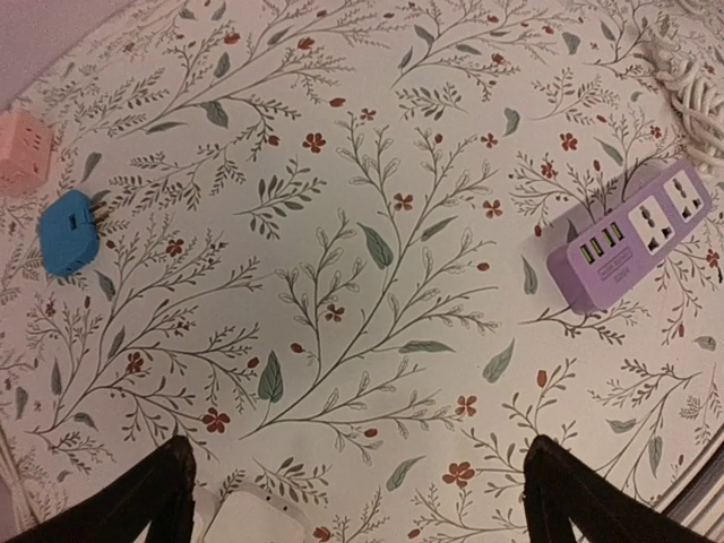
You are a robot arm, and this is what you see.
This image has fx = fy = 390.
Q: Determine where the white universal socket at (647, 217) lies with respect to the gripper's fingertips, reporting x, y, z in mm with camera axes x right, y up, z backward.
A: (201, 86, -122)
Q: Estimate the position of the purple power strip with respect to the gripper's fingertips: three numbers x, y, z in mm, camera axes x right, y up, z backward.
A: (152, 52, -118)
